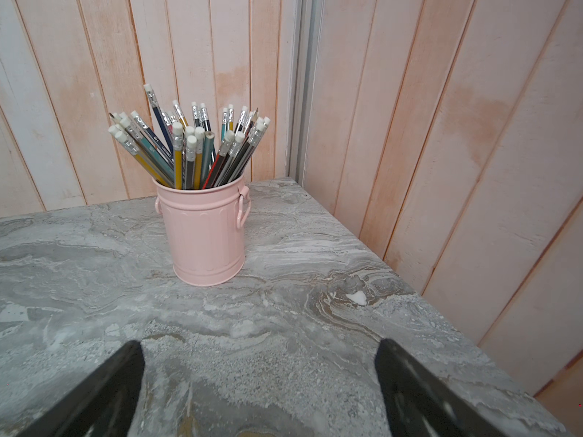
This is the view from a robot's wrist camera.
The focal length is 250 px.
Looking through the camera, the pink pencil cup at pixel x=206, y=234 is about 24.4 cm away.
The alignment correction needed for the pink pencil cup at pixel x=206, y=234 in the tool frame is 5.7 cm left and 3.6 cm down.
